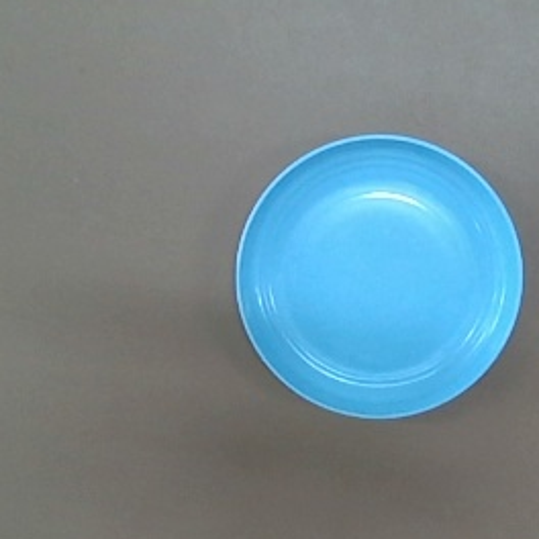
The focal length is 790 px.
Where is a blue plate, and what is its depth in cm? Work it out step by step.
Pixel: (380, 270)
Opposite edges: (237, 276), (521, 276)
Apparent span = 521 - 237 = 284 px
True span ≈ 19.5 cm
Depth = focal length * true span / apparent span = 790 * 19.5 / 284 = 54.2 cm
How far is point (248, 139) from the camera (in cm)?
54.8
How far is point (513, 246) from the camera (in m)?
0.537
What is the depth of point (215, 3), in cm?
52.7
